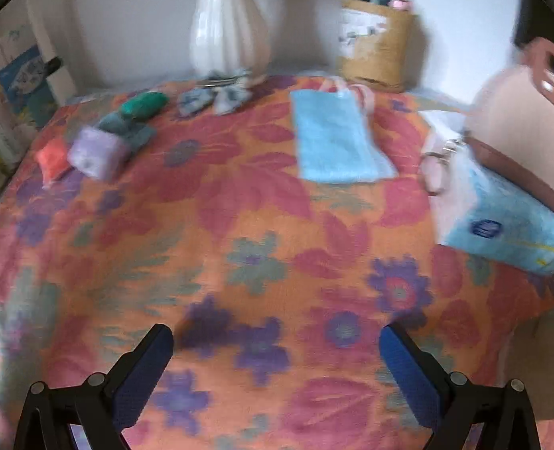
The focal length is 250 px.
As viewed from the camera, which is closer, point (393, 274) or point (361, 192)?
point (393, 274)

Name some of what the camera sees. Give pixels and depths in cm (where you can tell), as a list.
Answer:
- brown paper bag (375, 41)
- pink case (527, 120)
- blue tissue pack (511, 224)
- red-orange pouch (52, 160)
- light blue cloth (332, 140): 15.4 cm
- flowered tablecloth (232, 252): 13.3 cm

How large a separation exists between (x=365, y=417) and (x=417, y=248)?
0.324 ft

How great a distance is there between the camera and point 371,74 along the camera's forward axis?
0.244m

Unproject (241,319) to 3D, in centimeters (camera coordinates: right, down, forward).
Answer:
(-1.7, 4.5, 11.1)

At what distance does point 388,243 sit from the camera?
0.133 m

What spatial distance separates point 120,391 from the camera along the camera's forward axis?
0.051 metres

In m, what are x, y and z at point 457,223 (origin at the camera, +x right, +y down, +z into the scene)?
(0.100, -0.005, 0.111)

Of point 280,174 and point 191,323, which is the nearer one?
point 191,323

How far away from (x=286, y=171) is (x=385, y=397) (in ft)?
0.486

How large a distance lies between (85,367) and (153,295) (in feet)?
0.213

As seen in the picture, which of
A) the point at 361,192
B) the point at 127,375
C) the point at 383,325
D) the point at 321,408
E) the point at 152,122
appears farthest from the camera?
the point at 152,122

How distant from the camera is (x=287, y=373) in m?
0.095

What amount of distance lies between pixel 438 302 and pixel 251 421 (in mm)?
114

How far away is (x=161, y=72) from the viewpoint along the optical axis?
1.131 feet

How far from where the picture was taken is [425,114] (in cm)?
13.7

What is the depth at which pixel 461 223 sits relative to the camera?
0.108 meters

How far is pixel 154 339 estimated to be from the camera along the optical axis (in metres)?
0.084
